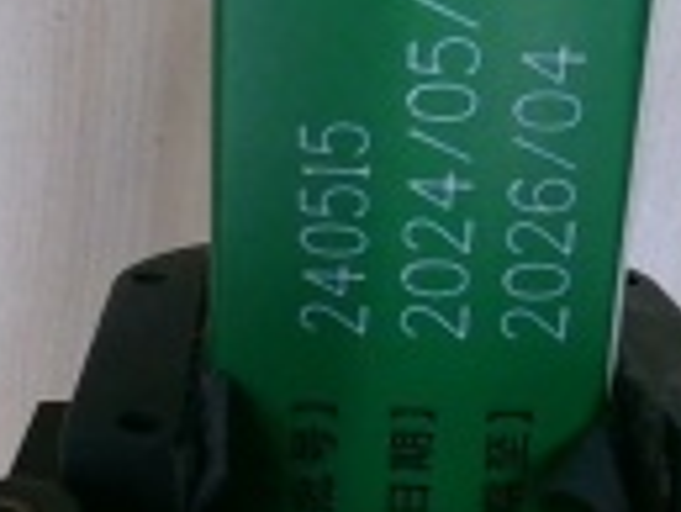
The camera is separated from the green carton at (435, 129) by 3.2 in.
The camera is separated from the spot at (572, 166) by 3.2 in.
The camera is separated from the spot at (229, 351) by 3.3 in.
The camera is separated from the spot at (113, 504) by 3.0 in.
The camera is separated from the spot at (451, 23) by 3.1 in.
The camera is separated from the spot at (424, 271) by 3.3 in.
